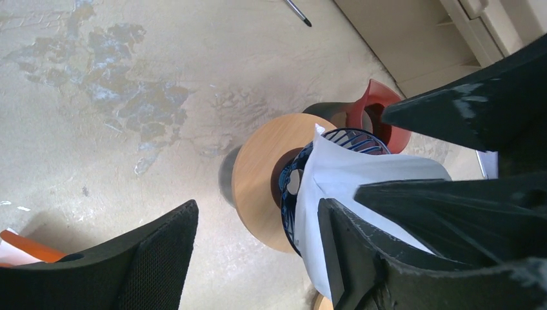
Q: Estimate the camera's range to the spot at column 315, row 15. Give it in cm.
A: Approximately 41.3 cm
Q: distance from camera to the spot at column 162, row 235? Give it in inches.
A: Approximately 3.7 in
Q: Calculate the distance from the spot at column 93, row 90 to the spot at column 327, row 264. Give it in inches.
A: Approximately 12.0 in
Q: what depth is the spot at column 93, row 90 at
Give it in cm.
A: Approximately 29.8 cm
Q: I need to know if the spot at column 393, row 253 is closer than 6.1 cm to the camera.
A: No
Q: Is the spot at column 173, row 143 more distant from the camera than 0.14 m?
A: Yes
